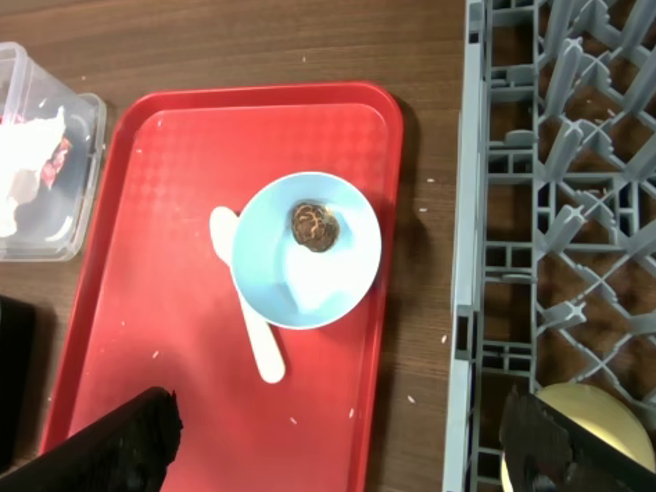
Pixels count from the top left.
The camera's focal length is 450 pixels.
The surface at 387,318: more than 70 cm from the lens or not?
no
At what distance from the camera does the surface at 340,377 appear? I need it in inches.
13.8 in
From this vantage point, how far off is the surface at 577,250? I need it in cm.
30.4 cm
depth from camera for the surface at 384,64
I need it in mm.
401 mm
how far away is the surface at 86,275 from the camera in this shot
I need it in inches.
17.3 in
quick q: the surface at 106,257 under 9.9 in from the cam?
no
